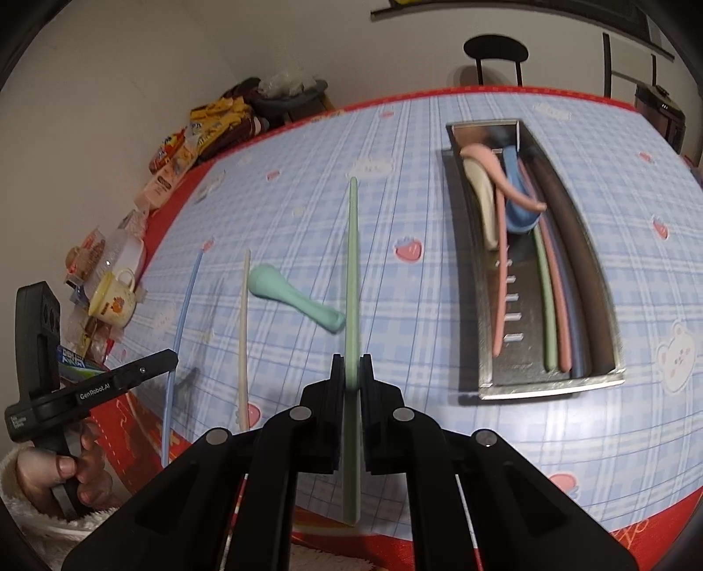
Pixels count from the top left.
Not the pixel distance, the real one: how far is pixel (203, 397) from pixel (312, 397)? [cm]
Roughly 22.4 cm.
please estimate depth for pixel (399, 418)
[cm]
Roughly 7.2 cm.
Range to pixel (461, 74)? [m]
Roughly 0.808 m.
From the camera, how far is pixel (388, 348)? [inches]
Roughly 7.8 in.
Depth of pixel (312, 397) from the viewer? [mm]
Roughly 86 mm.
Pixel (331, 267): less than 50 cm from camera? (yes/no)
Yes.
